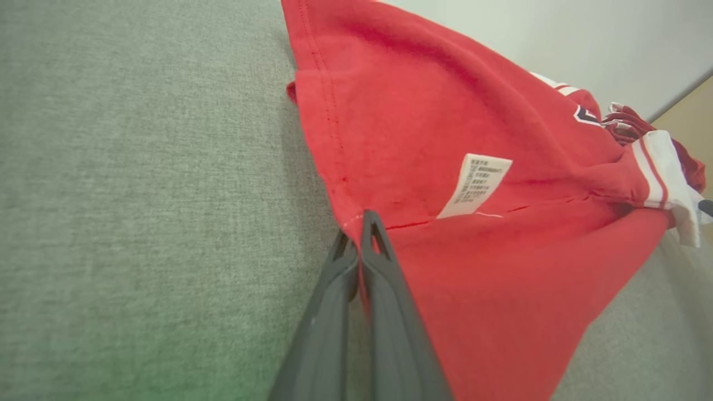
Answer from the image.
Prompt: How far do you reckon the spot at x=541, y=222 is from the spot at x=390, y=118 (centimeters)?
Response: 11.9 centimeters

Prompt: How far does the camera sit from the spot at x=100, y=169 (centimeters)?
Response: 9.8 centimeters

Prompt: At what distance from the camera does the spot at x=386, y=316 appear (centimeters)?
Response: 6.5 centimeters

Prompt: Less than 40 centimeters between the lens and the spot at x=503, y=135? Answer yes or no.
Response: Yes

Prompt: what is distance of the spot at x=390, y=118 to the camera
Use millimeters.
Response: 148 millimeters

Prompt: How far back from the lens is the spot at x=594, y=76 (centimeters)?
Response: 73.2 centimeters

